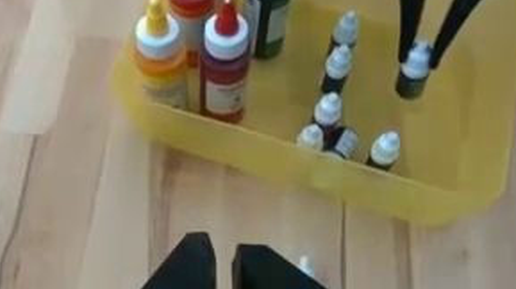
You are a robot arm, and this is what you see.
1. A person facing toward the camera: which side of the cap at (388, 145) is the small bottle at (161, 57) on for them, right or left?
right
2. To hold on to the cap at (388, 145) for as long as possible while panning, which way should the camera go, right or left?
right
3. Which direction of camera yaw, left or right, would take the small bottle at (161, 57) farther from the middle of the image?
right
